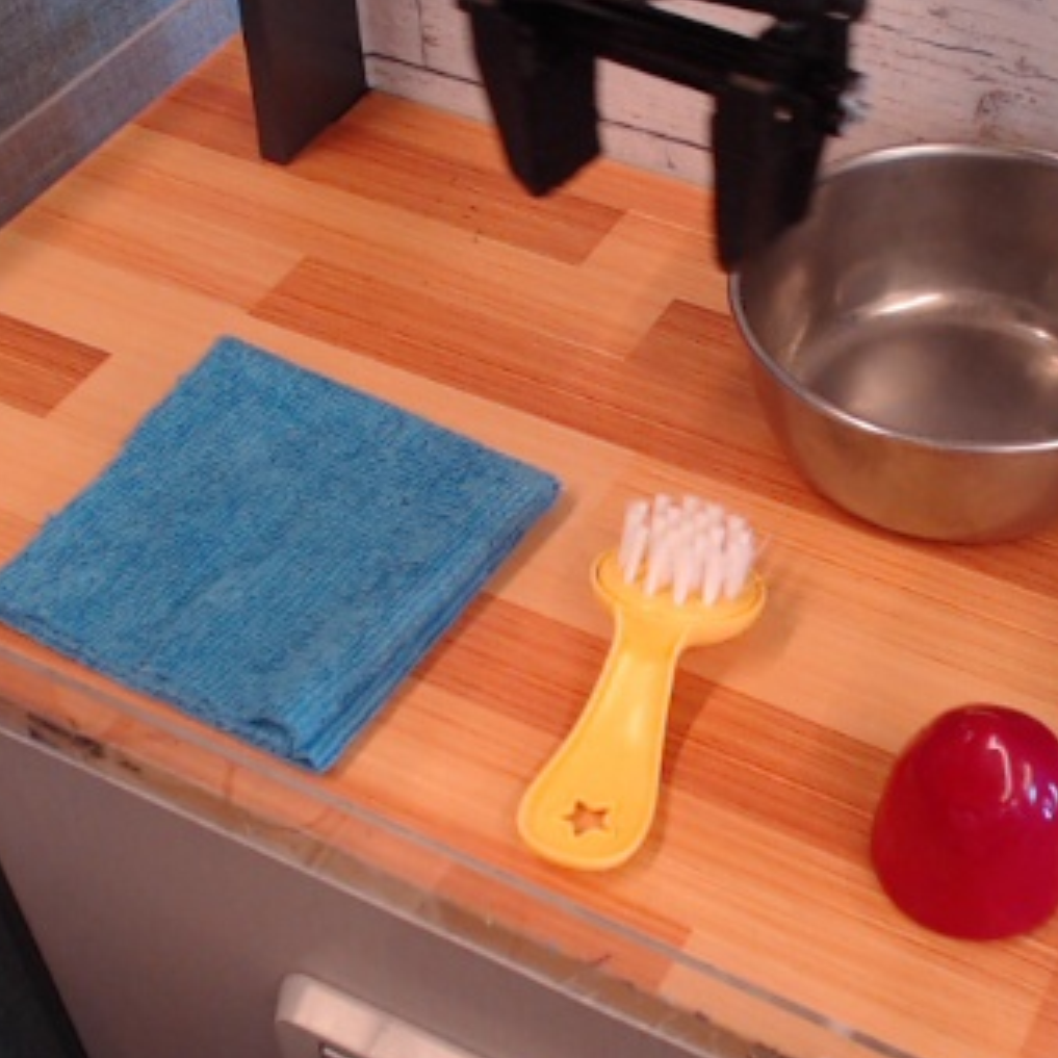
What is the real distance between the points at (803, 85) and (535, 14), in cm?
6.9
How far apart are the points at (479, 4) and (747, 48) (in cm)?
6.1
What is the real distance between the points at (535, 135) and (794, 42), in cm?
7.7
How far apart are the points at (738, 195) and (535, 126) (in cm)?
5.9
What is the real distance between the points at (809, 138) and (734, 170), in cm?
2.4
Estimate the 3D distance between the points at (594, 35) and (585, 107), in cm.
3.7
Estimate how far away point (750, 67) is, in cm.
38.0
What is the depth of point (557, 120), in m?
0.436
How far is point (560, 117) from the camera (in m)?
0.437
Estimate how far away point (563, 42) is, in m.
0.415
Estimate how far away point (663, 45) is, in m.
0.398
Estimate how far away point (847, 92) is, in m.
0.381
